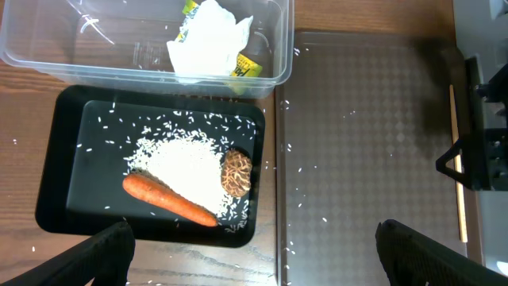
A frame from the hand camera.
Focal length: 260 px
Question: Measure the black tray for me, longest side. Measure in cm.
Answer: 28.0cm.

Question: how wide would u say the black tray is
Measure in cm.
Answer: 20.0cm.

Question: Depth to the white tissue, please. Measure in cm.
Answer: 34.2cm.

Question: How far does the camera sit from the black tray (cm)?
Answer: 35.5cm.

